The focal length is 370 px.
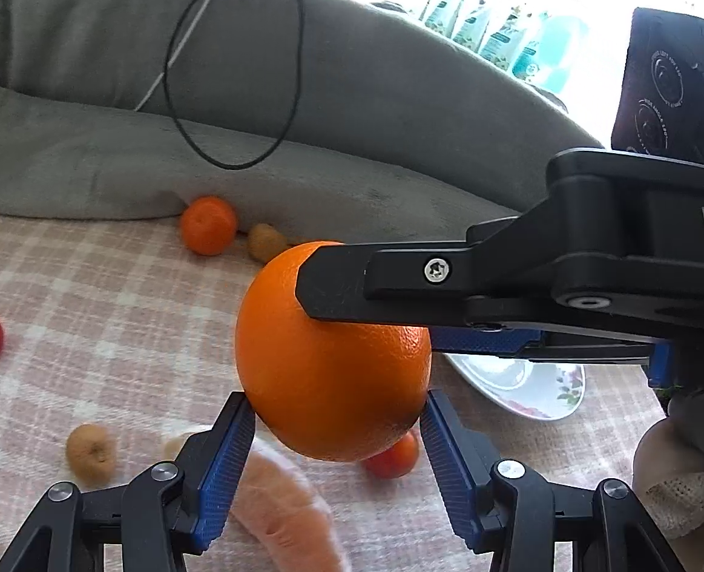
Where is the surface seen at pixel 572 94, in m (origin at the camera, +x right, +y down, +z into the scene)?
(0.426, -0.370, 0.556)

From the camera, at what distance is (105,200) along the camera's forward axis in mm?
230

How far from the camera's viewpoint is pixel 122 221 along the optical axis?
9.68 inches

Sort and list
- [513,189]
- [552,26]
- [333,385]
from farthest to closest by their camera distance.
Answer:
[552,26] > [513,189] > [333,385]

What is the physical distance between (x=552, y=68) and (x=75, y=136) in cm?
73.7

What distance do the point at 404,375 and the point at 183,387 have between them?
135 mm

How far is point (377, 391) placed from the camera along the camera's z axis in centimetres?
9.6

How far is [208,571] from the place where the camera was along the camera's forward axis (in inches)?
4.56

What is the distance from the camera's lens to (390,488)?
7.21 inches

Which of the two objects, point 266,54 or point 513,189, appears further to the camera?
point 513,189

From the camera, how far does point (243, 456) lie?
95 millimetres

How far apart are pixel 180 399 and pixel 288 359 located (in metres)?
0.11

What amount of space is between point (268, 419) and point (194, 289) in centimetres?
15.4

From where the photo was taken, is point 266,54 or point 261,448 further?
point 266,54

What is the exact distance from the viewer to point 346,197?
0.940ft

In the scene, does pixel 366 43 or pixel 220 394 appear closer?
pixel 220 394

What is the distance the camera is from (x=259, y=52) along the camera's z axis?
0.780 feet

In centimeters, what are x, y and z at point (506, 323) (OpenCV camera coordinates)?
(3.0, 0.7, 6.7)

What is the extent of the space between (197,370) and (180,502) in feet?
0.44

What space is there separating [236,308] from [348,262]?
0.541ft

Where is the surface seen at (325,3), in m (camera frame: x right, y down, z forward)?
(-0.017, -0.212, 0.220)

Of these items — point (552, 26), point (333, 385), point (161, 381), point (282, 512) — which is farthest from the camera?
point (552, 26)

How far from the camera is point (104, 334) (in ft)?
0.59
